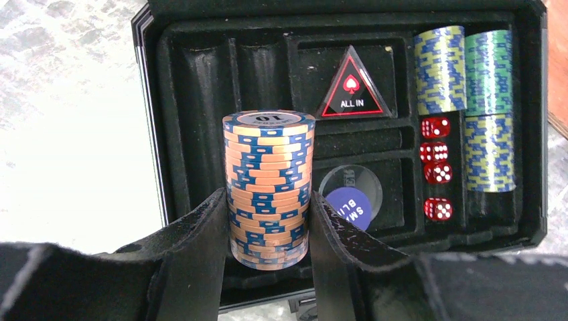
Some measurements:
The red triangle marker @ 350,87 lies at a distance from the blue round disc @ 349,206 of about 4.0 inches.
In this image, the depth of the red triangle marker @ 350,87 is roughly 9.7 inches.
The range from the camera to the spot at pixel 457,45 is 9.0 inches.
Between the spot at pixel 187,19 and the spot at pixel 412,108, the greater distance from the camera belongs to the spot at pixel 412,108.
Comparing the blue round disc @ 349,206 and the spot at pixel 238,301, the more distant object is the blue round disc @ 349,206.
